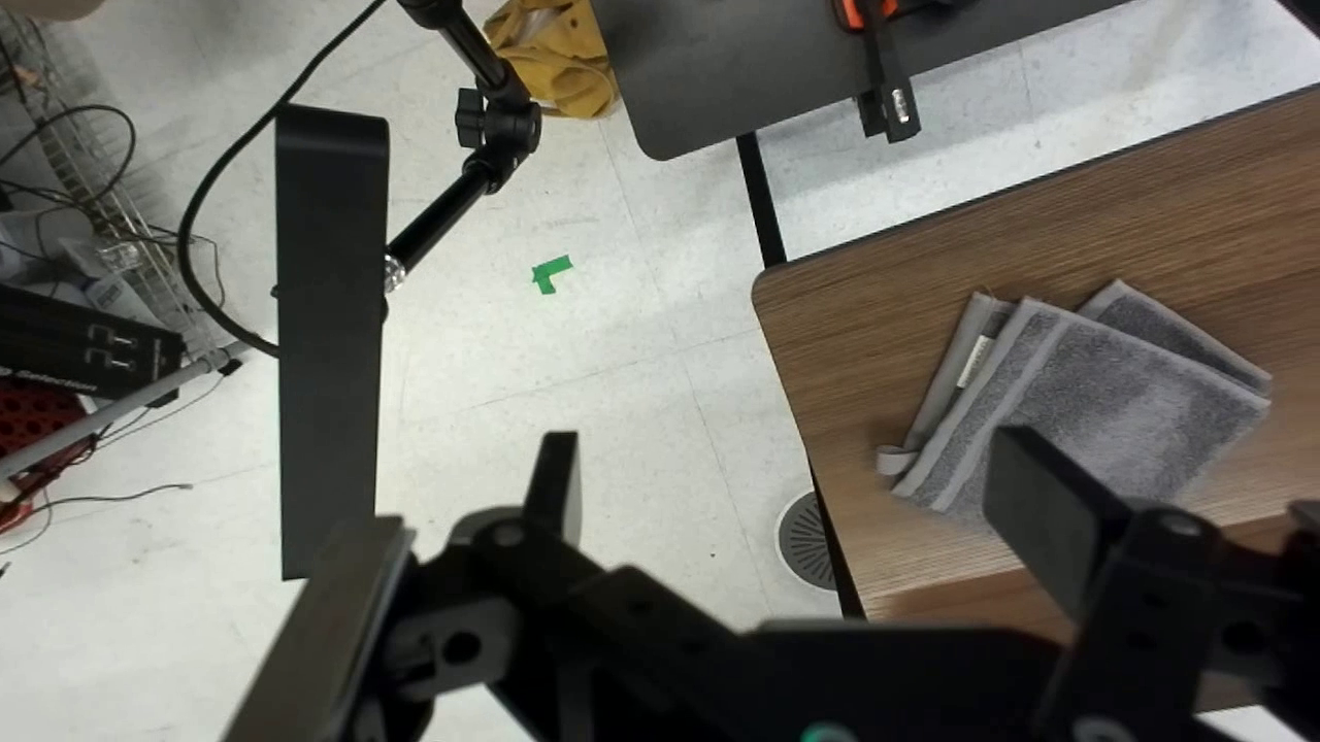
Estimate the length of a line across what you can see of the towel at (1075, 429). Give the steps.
Real size: about 17.1 cm
Edges: (981, 366), (1174, 497)
Size in the image = sqrt((1174 - 981)^2 + (497 - 366)^2) = 233 px
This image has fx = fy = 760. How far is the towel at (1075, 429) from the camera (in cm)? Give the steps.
Distance = focal length * real size / size in the image = 760 * 17.1 / 233 = 55.8 cm
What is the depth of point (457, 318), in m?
1.438
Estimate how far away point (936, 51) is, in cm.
49.0
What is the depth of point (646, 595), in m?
0.093
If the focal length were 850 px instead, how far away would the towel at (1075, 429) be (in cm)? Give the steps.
Distance = focal length * real size / size in the image = 850 * 17.1 / 233 = 62.4 cm
